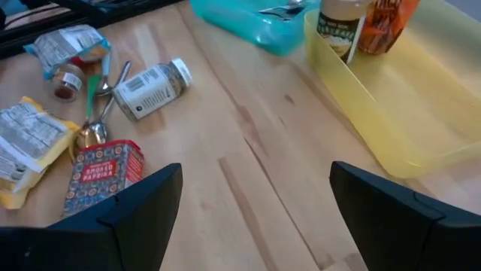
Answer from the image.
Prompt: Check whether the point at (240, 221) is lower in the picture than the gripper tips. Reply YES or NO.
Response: YES.

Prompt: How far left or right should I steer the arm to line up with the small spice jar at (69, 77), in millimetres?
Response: Should be 272 millimetres left.

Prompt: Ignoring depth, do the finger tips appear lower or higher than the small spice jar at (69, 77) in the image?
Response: The finger tips are lower in the image.

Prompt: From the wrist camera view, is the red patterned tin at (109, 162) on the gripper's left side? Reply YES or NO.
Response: YES

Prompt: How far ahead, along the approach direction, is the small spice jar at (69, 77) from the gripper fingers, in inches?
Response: 11.1 inches from the fingertips.

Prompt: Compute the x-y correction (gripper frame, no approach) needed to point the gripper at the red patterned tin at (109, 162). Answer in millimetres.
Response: Go 153 millimetres left and 66 millimetres down.

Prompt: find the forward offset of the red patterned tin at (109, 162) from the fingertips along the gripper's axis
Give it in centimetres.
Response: That'd be 14.2 centimetres.

